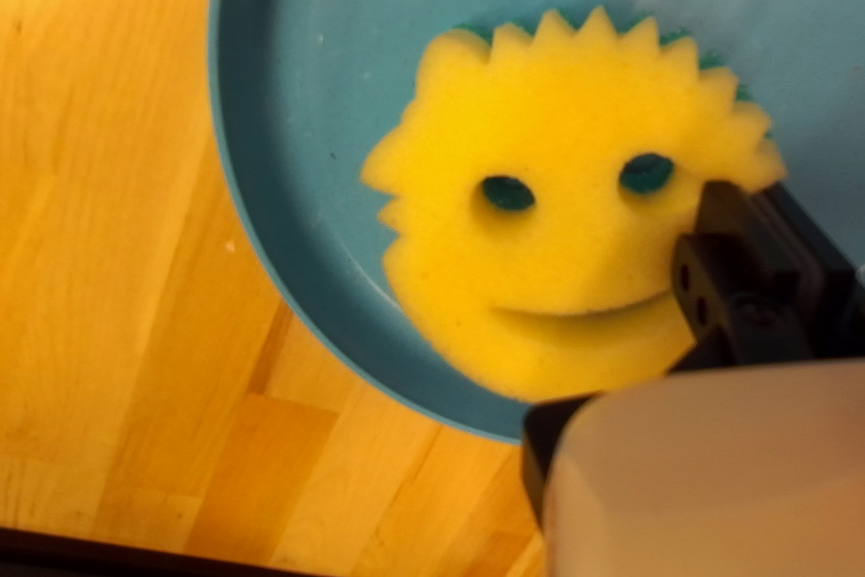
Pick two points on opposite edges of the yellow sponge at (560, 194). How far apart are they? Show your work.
Real span ≈ 9.7 cm
Endpoints: (464, 374), (654, 20)
Apparent span = sqrt((654 - 464)^2 + (374 - 20)^2) = 402 px
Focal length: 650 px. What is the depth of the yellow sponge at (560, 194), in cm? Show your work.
Depth = focal length * real span / apparent span = 650 * 9.7 / 402 = 15.7 cm
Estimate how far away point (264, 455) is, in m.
0.248
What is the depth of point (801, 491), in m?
0.064
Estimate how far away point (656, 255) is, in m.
0.157
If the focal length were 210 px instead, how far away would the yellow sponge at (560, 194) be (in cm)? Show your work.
Depth = focal length * real span / apparent span = 210 * 9.7 / 402 = 5.1 cm
